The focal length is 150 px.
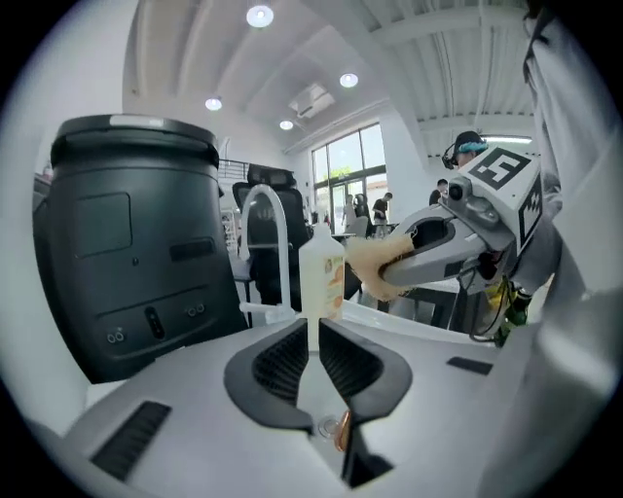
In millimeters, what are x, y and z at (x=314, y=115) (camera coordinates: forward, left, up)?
(4685, -147, 5273)

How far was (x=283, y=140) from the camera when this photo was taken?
5773 mm

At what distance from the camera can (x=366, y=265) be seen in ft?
0.443

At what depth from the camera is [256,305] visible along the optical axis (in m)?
0.206

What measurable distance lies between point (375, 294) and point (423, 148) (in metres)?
4.011

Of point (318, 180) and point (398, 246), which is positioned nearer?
point (398, 246)

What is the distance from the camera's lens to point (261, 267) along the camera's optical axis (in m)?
0.575

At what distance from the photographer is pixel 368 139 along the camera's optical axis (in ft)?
14.104

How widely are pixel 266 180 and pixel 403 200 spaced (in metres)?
4.300

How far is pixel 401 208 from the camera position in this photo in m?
3.909

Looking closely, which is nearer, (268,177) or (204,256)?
(204,256)

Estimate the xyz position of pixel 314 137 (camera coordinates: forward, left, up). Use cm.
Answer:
(517.5, -15.0, 447.9)

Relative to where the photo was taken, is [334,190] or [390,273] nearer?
[390,273]

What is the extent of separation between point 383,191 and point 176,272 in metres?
5.372

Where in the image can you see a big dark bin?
(135,233)

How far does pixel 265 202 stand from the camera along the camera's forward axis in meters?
0.899

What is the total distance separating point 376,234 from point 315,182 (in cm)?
518.3

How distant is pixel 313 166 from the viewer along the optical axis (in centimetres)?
613.3

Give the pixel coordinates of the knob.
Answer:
(344, 430)
